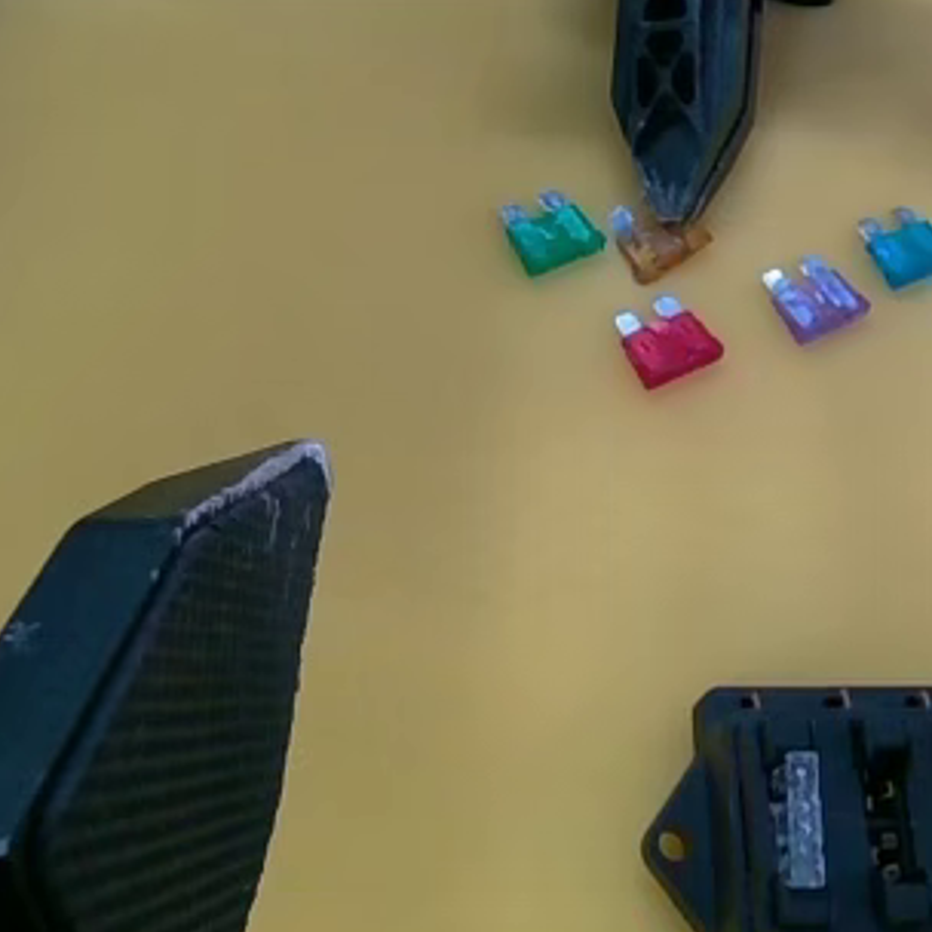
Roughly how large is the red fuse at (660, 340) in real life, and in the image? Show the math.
Actual size ≈ 1.7 cm
Opposite edges: (626, 356), (699, 324)
Size in pixels = √((699 − 626)² + (356 − 324)²) = 80 px
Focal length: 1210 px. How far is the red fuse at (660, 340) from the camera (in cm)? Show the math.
Distance from the camera = focal length × actual size / size in pixels = 1210 × 1.7 / 80 = 25.7 cm
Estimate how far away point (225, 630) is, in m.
0.078
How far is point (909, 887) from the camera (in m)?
0.175
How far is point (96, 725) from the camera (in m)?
0.061
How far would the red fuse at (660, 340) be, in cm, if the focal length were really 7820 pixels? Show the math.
Distance from the camera = focal length × actual size / size in pixels = 7820 × 1.7 / 80 = 166.2 cm
